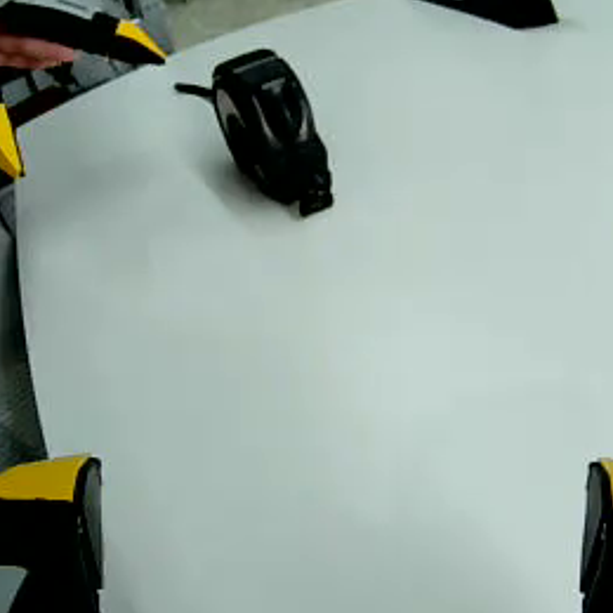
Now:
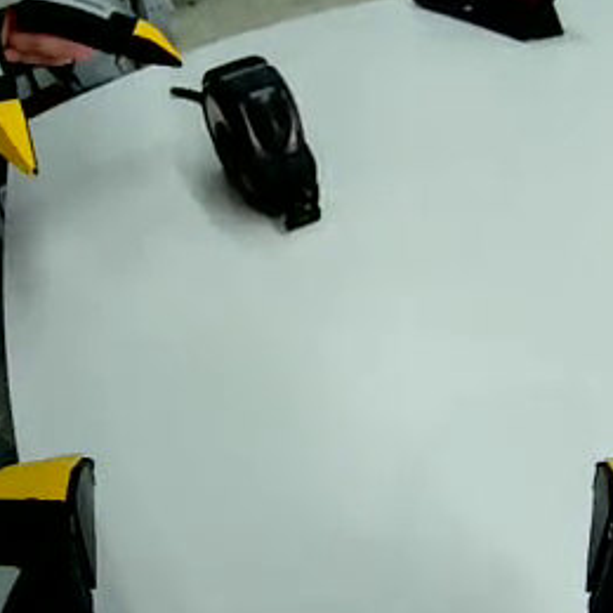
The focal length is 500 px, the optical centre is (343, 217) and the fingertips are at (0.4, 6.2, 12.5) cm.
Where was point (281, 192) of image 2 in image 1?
[293, 180]
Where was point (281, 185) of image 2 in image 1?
[293, 174]
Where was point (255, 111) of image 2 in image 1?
[268, 103]
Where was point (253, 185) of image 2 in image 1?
[266, 174]
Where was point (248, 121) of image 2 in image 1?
[261, 112]
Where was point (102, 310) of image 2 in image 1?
[120, 302]
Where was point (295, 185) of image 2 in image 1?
[307, 172]
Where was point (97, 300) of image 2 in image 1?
[115, 293]
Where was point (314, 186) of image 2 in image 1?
[326, 173]
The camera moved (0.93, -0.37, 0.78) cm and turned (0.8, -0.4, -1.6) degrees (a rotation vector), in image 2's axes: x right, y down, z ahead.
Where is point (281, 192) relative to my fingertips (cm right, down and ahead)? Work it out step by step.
In image 1: (293, 180)
Lens distortion: small
Without the rotation = (293, 180) rotated by (-0.8, 0.4, 1.6) degrees = (298, 186)
Disparity in x = 298 - 281 = 17 px
Pixels from centre = 298 - 343 = -45 px
Depth = (focal length * move right - pixels from centre * move ahead) / disparity = (500 * 0.93 - (-45) * 0.78) / 17 = (465 - (-35.1)) / 17 = 500.1 / 17 = 29.4 cm
Right of the camera = (x - centre x) * depth / focal length = (281 - 343) * 29.4 / 500 = -3.6 cm
Down from the camera = (y - centre y) * depth / focal length = (192 - 217) * 29.4 / 500 = -1.5 cm
Offset = (right, down, depth) - fingertips = (-3.6, -1.5, 29.4) - (0.4, 6.2, 12.5) = (-4.0, -7.7, 16.9) cm
Between the fingers? no
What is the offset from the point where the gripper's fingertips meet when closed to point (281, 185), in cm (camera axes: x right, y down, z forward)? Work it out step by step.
In image 1: (293, 174)
Lens distortion: small
Without the rotation = (293, 174) rotated by (-0.8, 0.4, 1.6) degrees = (298, 180)
Disparity in x = 298 - 281 = 17 px
Pixels from centre = 298 - 343 = -45 px
Depth = (focal length * move right - pixels from centre * move ahead) / disparity = (500 * 0.93 - (-45) * 0.78) / 17 = (465 - (-35.1)) / 17 = 500.1 / 17 = 29.4 cm
Right of the camera = (x - centre x) * depth / focal length = (281 - 343) * 29.4 / 500 = -3.6 cm
Down from the camera = (y - centre y) * depth / focal length = (185 - 217) * 29.4 / 500 = -1.9 cm
Offset = (right, down, depth) - fingertips = (-3.6, -1.9, 29.4) - (0.4, 6.2, 12.5) = (-4.0, -8.1, 16.9) cm
Between the fingers? no
